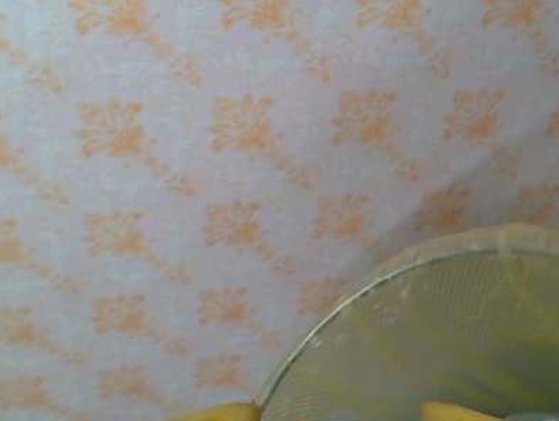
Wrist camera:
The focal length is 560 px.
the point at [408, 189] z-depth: 476 millimetres
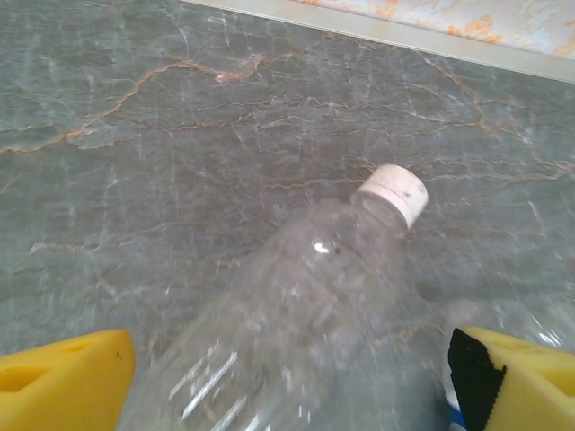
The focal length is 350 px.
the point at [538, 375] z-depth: 65 millimetres
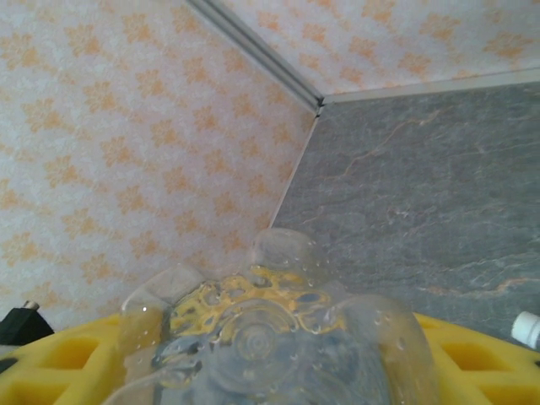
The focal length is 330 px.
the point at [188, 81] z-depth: 653 millimetres
